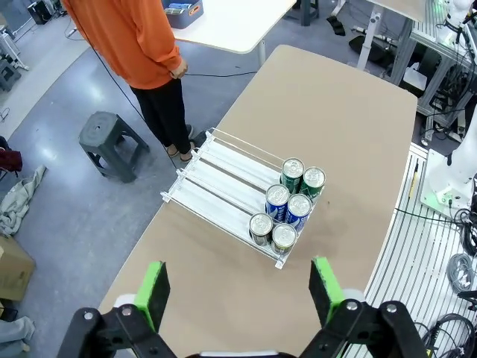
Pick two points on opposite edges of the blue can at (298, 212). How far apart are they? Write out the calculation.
Actual size ≈ 5.0 cm
Edges: (286, 208), (308, 216)
Size in the image = √((308 - 286)² + (216 - 208)²) = 23 px
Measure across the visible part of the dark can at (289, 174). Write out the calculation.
Actual size ≈ 4.4 cm
Edges: (282, 173), (301, 177)
Size in the image = √((301 - 282)² + (177 - 173)²) = 19 px
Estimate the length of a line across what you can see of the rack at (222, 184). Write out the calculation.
Actual size ≈ 25.9 cm
Edges: (222, 229), (267, 152)
Size in the image = √((267 - 222)² + (229 - 152)²) = 89 px
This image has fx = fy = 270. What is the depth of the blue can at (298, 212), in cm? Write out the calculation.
Depth = focal length × actual size / size in the image = 270 × 5.0 / 23 = 58.7 cm
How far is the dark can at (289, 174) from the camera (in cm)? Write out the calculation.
Depth = focal length × actual size / size in the image = 270 × 4.4 / 19 = 62.5 cm
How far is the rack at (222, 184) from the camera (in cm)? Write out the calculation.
Depth = focal length × actual size / size in the image = 270 × 25.9 / 89 = 78.6 cm
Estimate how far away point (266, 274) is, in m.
0.641
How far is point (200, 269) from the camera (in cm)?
65.9
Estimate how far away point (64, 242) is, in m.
1.657
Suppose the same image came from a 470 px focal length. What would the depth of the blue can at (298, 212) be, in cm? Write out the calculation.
Depth = focal length × actual size / size in the image = 470 × 5.0 / 23 = 102.2 cm
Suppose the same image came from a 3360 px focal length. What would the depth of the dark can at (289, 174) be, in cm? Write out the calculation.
Depth = focal length × actual size / size in the image = 3360 × 4.4 / 19 = 778.1 cm
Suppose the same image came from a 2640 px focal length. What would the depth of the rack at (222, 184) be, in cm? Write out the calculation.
Depth = focal length × actual size / size in the image = 2640 × 25.9 / 89 = 768.3 cm
